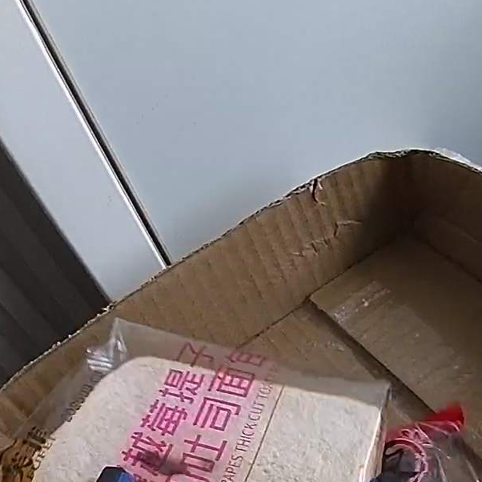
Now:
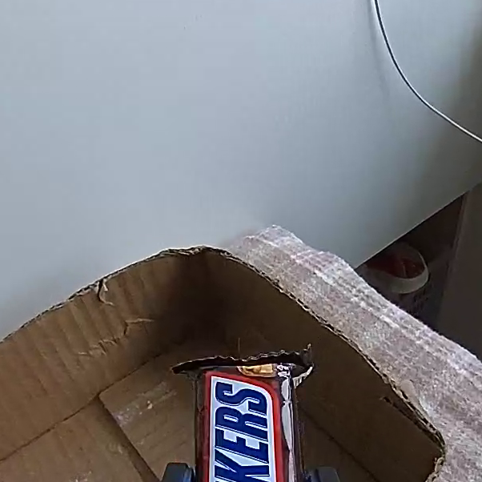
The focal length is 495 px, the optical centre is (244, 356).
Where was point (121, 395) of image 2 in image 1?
[332, 296]
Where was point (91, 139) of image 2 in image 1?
[281, 55]
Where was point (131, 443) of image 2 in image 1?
[351, 340]
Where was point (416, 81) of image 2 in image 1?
out of view
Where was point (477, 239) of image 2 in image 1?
out of view
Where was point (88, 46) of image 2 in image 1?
out of view
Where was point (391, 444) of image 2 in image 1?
out of view
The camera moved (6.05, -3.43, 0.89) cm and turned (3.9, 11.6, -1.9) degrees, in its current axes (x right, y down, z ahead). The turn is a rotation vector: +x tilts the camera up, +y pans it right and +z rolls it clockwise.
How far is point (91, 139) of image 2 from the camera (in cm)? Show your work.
In image 1: (281, 55)
Lens distortion: too large to triangulate
Depth ≈ 24.6 cm
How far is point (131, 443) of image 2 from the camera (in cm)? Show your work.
In image 1: (351, 340)
Lens distortion: small
Corrected for the turn = (351, 340) rotated by (-3.9, -11.6, 1.9) degrees = (249, 376)
Parallax in x = 249 - 131 = 118 px
Pixels from centre = 249 - 244 = 5 px
Depth = (focal length × move right - pixels from centre × move ahead) / parallax = (495 × 6.05 - 5 × 0.89) / 118 = (2994.75 - 4.45) / 118 = 2990.3 / 118 = 25.3 cm
